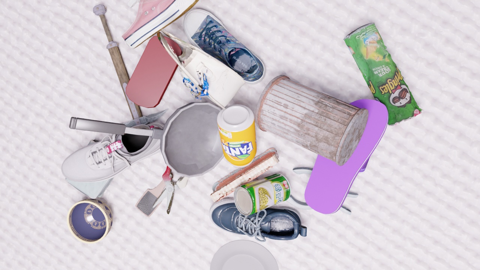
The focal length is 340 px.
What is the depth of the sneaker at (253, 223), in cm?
81.3
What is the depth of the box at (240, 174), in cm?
81.4
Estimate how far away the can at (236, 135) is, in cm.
76.8
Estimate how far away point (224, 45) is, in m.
0.749
